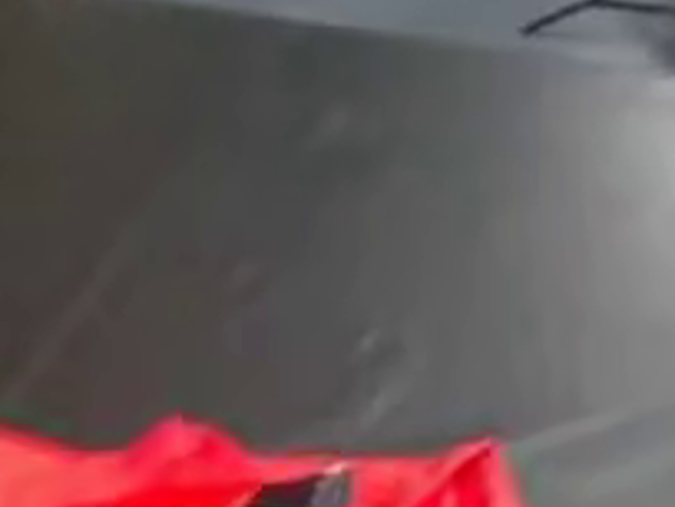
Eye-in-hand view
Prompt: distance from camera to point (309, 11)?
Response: 2547 millimetres.

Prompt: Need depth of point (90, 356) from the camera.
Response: 408 millimetres.

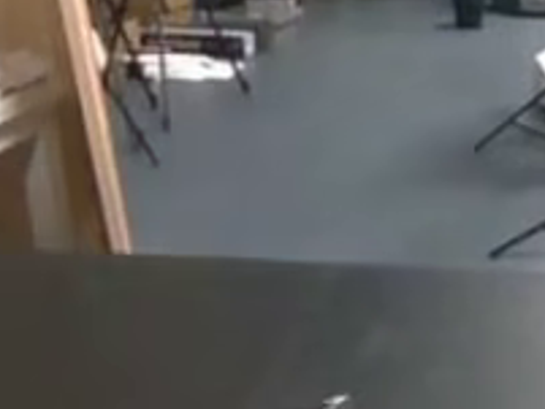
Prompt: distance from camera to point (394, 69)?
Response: 4767 millimetres.

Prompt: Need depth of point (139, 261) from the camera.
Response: 698 millimetres.

